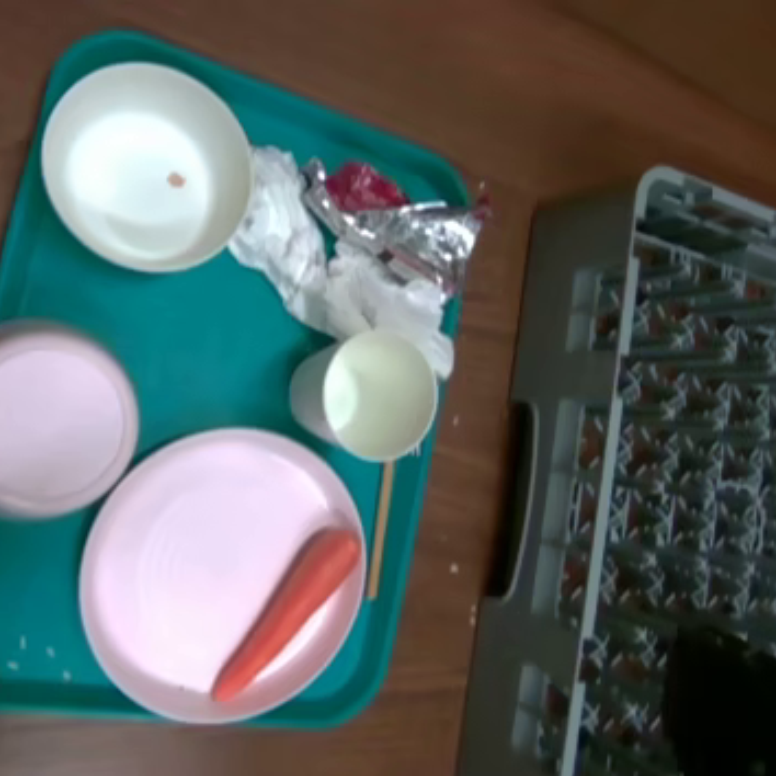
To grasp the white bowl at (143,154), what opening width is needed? about 12.0 cm
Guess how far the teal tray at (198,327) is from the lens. about 46.1 cm
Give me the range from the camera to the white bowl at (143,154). about 43.9 cm
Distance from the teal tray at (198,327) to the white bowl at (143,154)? about 11.1 cm
